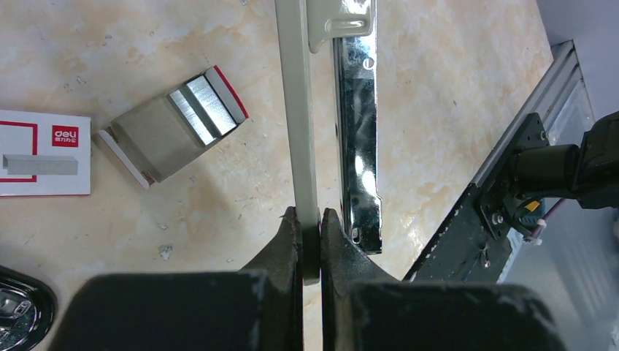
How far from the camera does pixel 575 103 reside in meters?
0.535

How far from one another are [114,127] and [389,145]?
0.213 meters

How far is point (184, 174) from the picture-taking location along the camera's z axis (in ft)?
0.620

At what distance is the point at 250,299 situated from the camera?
3.2cm

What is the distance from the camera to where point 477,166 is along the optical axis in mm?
370

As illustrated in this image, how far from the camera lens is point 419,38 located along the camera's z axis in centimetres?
31.5

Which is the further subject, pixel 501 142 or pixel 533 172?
pixel 501 142

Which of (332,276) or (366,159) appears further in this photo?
(366,159)

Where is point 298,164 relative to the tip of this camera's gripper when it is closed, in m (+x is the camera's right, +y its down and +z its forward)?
(-0.006, -0.023, -0.038)

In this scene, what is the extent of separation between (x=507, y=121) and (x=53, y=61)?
1.522 feet

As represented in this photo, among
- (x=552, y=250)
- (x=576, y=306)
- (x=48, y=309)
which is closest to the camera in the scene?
(x=48, y=309)

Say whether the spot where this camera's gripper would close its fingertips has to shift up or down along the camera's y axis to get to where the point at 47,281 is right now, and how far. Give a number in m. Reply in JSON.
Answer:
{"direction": "down", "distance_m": 0.032}

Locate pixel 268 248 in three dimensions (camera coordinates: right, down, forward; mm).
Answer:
(-14, 22, 96)

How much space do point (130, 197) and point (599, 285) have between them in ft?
2.495

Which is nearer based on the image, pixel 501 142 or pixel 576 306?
pixel 501 142

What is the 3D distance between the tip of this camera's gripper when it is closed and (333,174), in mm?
105

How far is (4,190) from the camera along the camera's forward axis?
137 mm

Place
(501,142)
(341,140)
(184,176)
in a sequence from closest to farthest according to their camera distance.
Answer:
(341,140), (184,176), (501,142)

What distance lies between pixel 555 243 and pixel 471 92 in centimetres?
29.0

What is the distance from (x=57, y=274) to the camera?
0.509 feet

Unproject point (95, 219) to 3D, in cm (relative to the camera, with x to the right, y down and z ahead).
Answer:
(-11.5, 2.3, 16.4)

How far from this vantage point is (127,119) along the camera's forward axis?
0.170 m

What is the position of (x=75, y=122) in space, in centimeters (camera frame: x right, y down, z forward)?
(-11.6, -2.6, 15.2)

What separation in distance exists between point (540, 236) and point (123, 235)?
0.505 metres

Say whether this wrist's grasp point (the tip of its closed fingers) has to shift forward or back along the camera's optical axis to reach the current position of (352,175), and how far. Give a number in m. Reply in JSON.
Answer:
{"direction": "back", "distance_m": 0.019}

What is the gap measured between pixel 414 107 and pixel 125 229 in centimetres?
26.1

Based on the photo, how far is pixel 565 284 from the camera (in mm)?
485
